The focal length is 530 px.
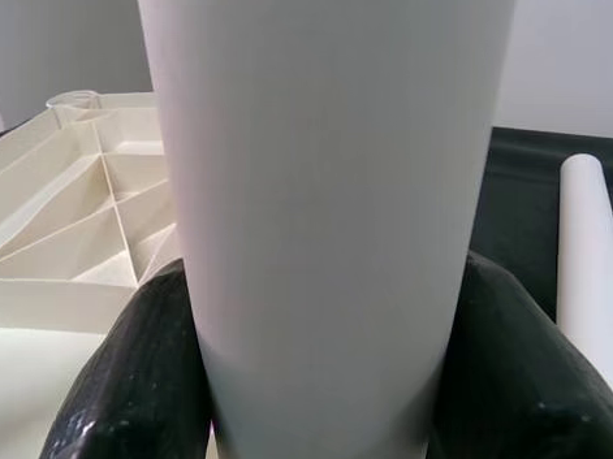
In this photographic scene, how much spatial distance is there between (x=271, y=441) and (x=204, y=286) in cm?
2.3

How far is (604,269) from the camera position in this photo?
264 mm

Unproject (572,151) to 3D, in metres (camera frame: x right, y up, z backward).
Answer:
(0.240, 0.071, -0.494)

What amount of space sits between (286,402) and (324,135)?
3.2cm

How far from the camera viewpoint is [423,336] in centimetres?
6.3

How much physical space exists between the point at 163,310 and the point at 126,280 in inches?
8.73

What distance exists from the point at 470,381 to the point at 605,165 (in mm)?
463

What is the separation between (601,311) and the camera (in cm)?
23.2

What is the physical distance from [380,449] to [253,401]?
0.019m

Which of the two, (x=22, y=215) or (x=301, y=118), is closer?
(x=301, y=118)

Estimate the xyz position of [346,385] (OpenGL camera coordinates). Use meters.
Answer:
(0.005, -0.018, -0.061)

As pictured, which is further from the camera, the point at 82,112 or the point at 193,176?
the point at 82,112

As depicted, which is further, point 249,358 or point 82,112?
point 82,112

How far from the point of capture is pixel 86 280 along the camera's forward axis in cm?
27.5

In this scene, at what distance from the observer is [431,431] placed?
0.246ft

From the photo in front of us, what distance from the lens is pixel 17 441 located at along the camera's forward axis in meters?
0.180

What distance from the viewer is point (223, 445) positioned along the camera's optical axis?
73 mm

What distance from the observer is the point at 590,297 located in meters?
0.245

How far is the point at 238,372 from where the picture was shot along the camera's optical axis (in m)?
0.063

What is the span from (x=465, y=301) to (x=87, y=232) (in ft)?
0.919

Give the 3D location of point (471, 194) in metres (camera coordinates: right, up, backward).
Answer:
(0.018, 0.004, -0.059)
